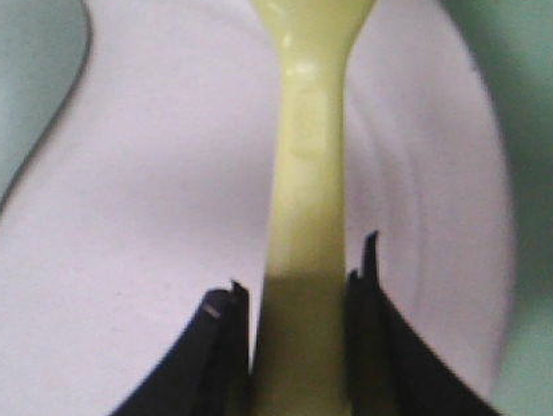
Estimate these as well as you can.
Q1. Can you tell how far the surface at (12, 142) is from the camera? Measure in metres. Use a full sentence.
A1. From the viewpoint of this photo, the surface at (12, 142) is 0.192 m away.

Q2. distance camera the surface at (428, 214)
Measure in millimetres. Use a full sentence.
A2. The surface at (428, 214) appears at a camera distance of 189 mm.

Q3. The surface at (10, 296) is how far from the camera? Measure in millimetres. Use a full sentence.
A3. The surface at (10, 296) appears at a camera distance of 209 mm.

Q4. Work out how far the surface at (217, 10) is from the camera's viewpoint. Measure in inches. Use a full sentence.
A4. The surface at (217, 10) sits 7.5 in from the camera.

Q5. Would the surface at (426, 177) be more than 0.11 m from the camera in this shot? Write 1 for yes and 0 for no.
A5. 1

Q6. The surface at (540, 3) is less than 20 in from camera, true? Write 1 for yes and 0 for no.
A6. 1

